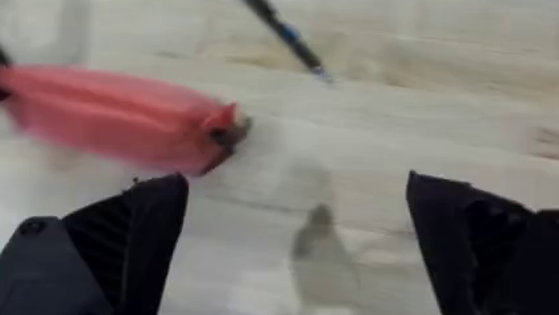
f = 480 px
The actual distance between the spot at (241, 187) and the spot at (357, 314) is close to 15.3 cm.
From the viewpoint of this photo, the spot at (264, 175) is 45.1 cm away.
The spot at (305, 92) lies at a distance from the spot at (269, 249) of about 15.0 cm.
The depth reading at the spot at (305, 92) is 45.8 cm.
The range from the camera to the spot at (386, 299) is 41.5 cm.
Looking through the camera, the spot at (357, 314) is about 41.7 cm away.
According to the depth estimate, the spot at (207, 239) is 45.1 cm from the camera.
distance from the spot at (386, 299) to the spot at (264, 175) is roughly 15.4 cm
